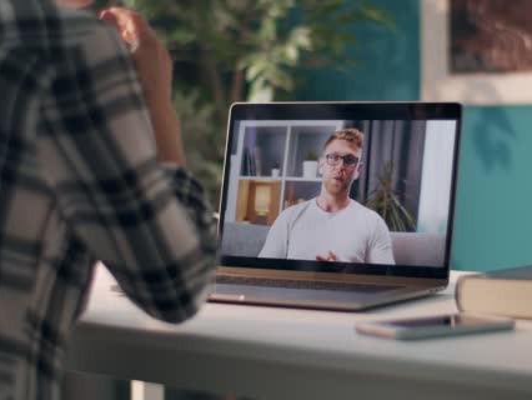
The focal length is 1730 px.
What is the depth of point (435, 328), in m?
1.896
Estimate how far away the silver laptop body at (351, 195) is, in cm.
221.2
